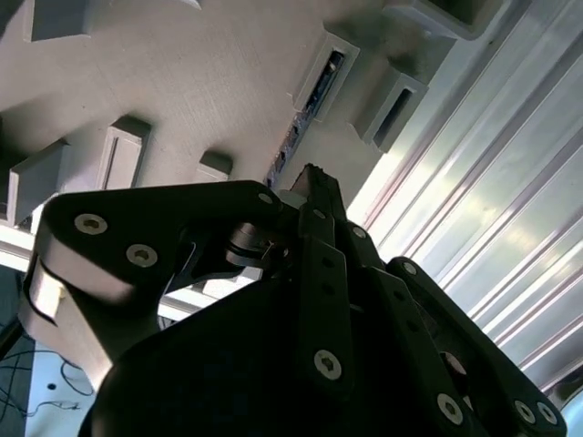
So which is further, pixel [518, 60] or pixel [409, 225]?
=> pixel [409, 225]
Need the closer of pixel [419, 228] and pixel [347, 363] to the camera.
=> pixel [347, 363]
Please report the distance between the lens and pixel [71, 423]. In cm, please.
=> 166.7
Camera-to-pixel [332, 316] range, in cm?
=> 7.9
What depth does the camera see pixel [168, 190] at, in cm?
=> 10.2
